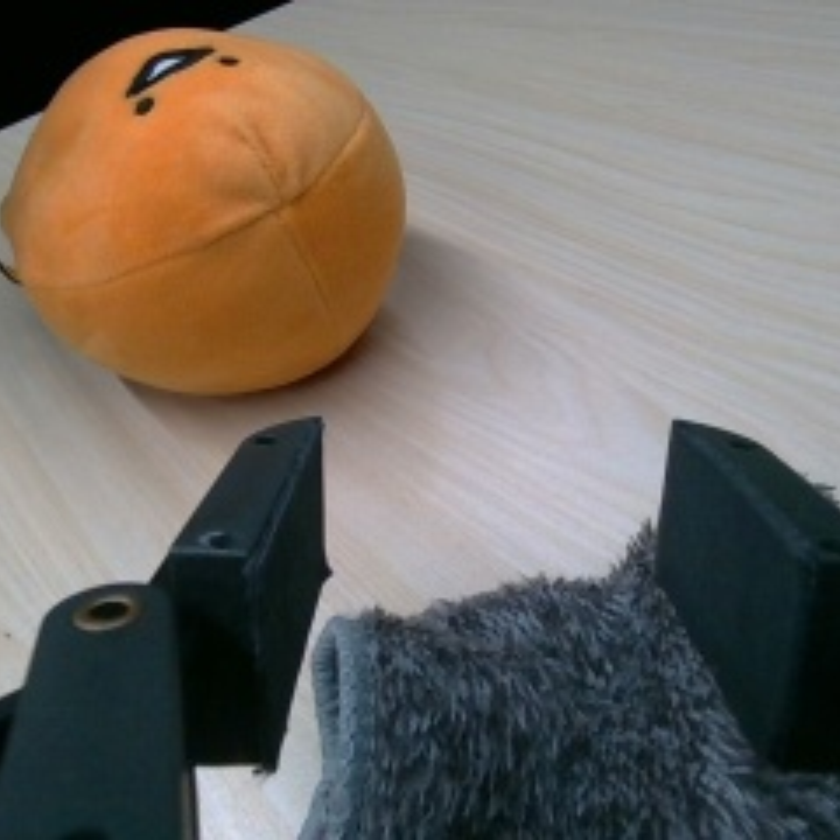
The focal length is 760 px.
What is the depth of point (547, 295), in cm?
27.8
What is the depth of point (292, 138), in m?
0.206
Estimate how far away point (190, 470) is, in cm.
24.8
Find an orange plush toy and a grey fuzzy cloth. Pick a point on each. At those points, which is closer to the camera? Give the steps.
Orange plush toy: at (204, 201), depth ~ 20.1 cm
Grey fuzzy cloth: at (526, 719), depth ~ 13.4 cm
Depths: 13.4 < 20.1
Answer: grey fuzzy cloth
